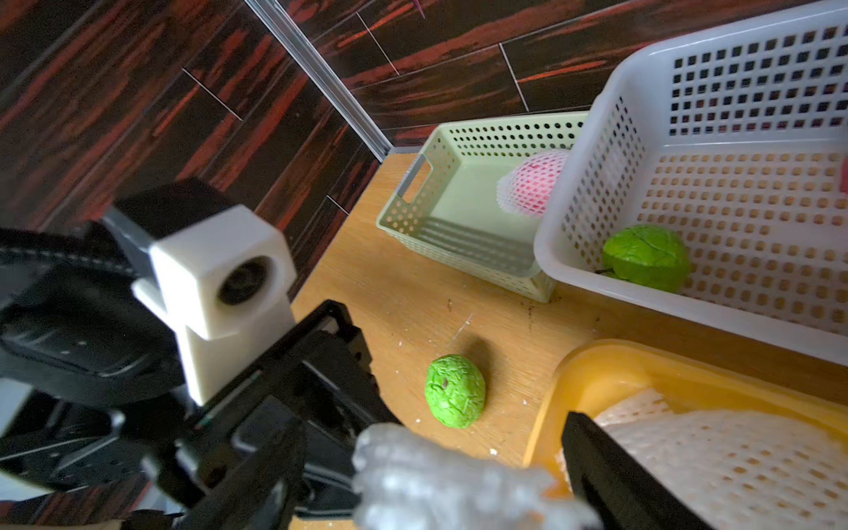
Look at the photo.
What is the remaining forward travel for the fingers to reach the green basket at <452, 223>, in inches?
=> Approx. 16.3 in
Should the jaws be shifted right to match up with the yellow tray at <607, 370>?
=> Yes
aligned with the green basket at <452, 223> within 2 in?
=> No
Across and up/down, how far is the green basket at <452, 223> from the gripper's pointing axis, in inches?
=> Right: 1.4 in, down: 3.2 in
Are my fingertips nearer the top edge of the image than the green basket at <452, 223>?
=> No
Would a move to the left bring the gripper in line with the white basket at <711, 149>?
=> No
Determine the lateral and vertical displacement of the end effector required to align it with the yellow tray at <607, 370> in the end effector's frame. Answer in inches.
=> Right: 6.2 in, down: 4.3 in
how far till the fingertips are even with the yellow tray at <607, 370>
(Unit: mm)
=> Approx. 134 mm
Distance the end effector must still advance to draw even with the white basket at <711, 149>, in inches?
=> Approx. 11.0 in
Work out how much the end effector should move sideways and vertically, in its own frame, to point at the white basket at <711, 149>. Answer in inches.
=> Right: 12.0 in, up: 1.8 in
